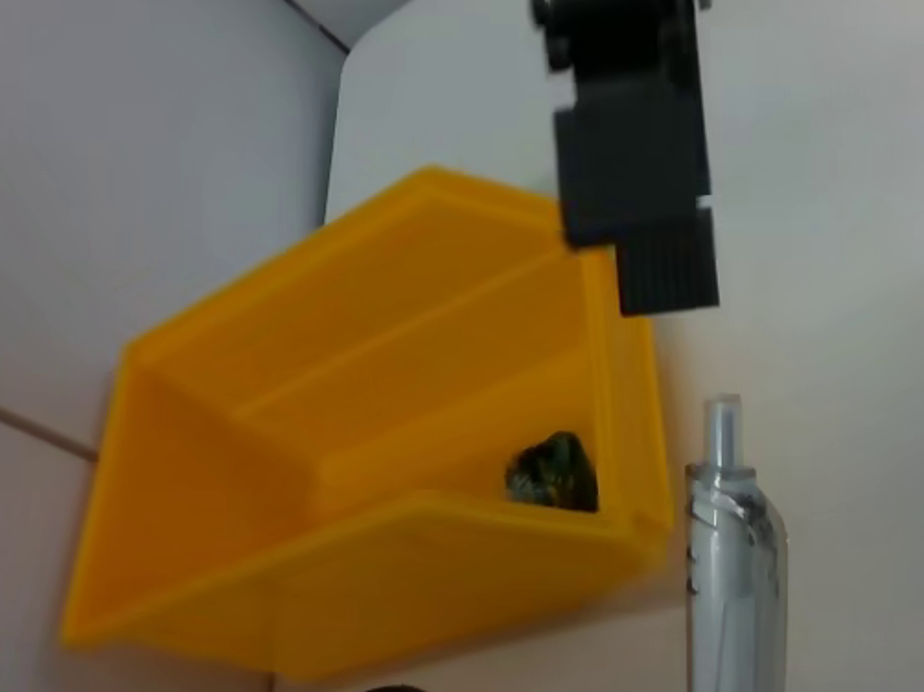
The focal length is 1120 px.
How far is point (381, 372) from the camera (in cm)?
49.7
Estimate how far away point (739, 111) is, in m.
0.486
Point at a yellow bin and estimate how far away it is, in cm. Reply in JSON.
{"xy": [339, 444], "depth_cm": 54.6}
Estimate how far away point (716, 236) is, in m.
0.462
